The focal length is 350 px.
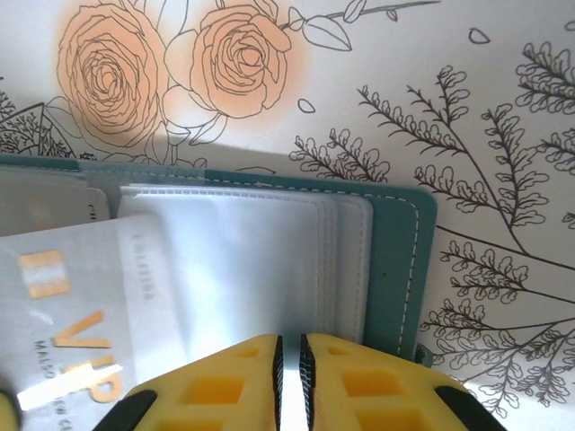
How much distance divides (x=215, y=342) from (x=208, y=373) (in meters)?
0.03

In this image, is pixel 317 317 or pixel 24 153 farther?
pixel 24 153

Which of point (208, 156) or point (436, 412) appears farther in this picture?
point (208, 156)

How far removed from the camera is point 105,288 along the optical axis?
0.296 feet

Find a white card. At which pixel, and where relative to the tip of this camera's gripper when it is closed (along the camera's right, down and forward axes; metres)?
(72, 305), offset (-0.057, -0.012, -0.004)

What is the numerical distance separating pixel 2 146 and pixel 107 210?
0.06 metres

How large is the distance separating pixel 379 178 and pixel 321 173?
0.01 metres

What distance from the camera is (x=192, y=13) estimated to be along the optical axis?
86mm

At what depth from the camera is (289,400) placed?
99 millimetres

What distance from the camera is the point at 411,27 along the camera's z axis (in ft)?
0.23

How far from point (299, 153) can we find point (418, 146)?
0.091 ft

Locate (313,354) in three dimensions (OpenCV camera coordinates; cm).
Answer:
(0.5, 3.1, 7.7)

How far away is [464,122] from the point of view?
0.241 ft

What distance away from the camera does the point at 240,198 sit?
84 millimetres

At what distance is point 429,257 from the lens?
81 millimetres

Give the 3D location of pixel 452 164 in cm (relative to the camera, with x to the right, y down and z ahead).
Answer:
(3.6, -1.1, 7.7)

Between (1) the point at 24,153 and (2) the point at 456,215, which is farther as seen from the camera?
(1) the point at 24,153

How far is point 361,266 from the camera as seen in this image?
0.08 metres
